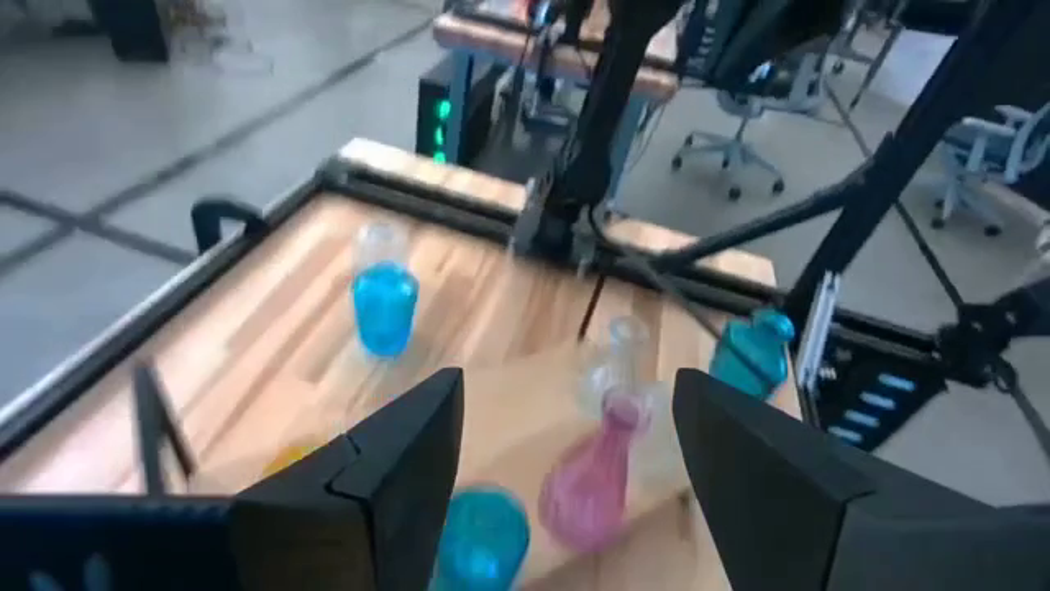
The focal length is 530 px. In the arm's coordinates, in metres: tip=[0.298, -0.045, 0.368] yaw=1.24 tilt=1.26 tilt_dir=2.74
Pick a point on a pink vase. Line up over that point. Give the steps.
Pink vase: pixel (584, 485)
Spot straight below the gripper: below the picture
Offset right in the picture ≈ 0.085 m
Offset up in the picture ≈ 0.156 m
Picture right, in the arm's axes = (cos(yaw), sin(yaw)) = (cos(1.24), sin(1.24)) = (0.325, 0.946)
Picture up, in the arm's axes = (-sin(yaw), cos(yaw)) = (-0.946, 0.325)
Move = offset right × picture right + offset up × picture up = 0.085 × (0.325, 0.946) + 0.156 × (-0.946, 0.325) = (-0.120, 0.131) m
Target = tip + move = (0.298, -0.045) + (-0.120, 0.131) = (0.178, 0.086) m
Length of the move = √((-0.120)² + 0.131²) = 0.178 m
Lined up before the move (within 0.02 m)? 0.178 ≥ 0.02, so no
